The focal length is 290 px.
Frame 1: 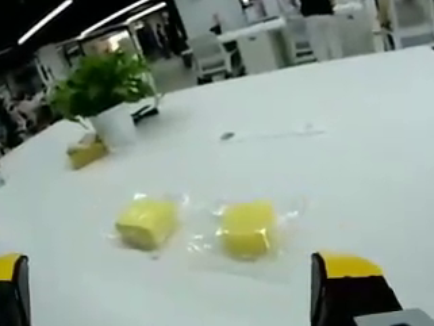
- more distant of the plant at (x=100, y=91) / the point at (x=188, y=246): The plant at (x=100, y=91).
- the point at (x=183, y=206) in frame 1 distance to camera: 514 mm.
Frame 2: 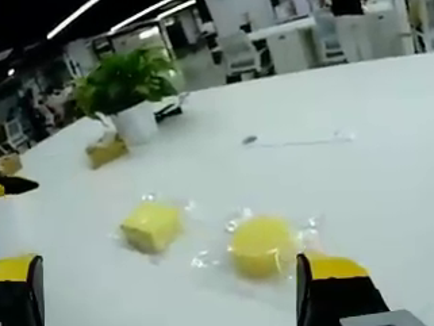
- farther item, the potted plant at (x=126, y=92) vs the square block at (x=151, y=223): The potted plant.
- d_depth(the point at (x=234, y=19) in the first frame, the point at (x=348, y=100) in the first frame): 4406 mm.
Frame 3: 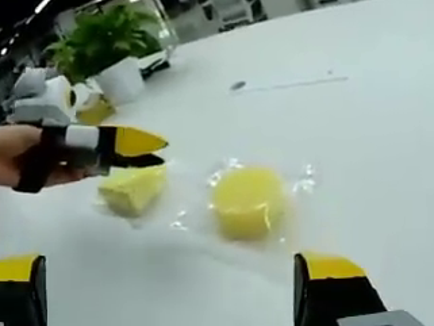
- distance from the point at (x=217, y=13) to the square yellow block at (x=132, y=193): 3492 mm.
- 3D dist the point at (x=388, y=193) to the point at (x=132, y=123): 597 mm.
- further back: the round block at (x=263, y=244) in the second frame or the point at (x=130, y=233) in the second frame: The point at (x=130, y=233) in the second frame.
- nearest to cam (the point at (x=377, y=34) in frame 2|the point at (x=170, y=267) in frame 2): The point at (x=170, y=267) in frame 2.
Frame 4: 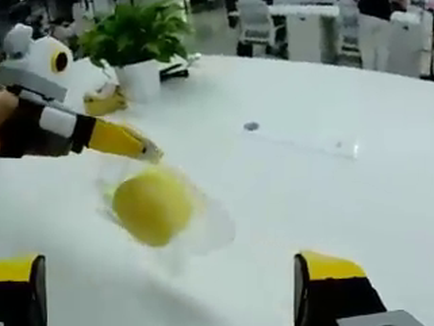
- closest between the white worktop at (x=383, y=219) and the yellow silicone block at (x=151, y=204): The yellow silicone block.
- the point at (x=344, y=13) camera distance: 2551 mm.
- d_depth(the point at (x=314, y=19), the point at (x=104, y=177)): 2190 mm.
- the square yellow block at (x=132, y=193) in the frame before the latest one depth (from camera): 366 mm.
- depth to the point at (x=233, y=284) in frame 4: 331 mm.
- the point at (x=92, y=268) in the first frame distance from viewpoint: 419 mm.
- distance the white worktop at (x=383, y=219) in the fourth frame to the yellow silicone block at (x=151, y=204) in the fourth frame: 343 mm.
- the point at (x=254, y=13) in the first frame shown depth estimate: 5110 mm.
